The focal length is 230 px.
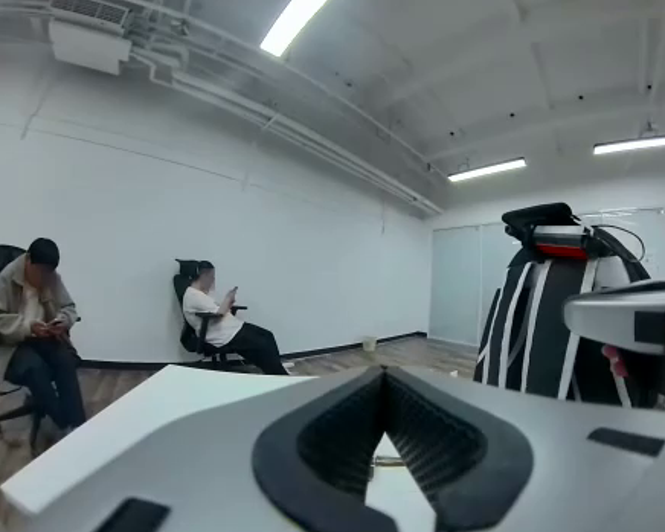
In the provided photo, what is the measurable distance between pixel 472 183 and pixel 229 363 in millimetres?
4982

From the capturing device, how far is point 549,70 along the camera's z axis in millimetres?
1434

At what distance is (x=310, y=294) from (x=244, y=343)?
4.116 ft

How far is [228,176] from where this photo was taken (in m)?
2.464

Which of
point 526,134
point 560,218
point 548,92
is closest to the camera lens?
point 560,218

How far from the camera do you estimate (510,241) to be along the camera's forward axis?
10.597 feet

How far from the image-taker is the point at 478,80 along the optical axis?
2.030 metres

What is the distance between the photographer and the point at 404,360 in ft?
10.283

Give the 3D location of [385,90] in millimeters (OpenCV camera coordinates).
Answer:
(624, -2431, 2639)

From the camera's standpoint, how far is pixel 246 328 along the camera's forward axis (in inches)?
83.40

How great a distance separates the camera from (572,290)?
0.177 metres

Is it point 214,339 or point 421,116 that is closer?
point 214,339

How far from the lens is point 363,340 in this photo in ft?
11.750

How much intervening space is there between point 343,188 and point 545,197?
3452 mm

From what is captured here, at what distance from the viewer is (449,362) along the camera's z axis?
9.827ft

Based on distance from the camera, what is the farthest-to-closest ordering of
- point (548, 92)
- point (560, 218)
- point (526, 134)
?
1. point (526, 134)
2. point (548, 92)
3. point (560, 218)

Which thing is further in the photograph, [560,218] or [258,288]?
[258,288]

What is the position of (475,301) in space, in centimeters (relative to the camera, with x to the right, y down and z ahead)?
(259.6, 68.0, 368.8)

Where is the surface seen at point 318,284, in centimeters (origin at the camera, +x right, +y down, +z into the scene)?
(-20.1, 25.0, 318.5)

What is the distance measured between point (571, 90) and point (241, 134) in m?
4.307

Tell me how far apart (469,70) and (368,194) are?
239.4 centimetres

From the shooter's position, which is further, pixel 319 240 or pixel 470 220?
pixel 470 220

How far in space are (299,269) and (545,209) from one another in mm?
2893
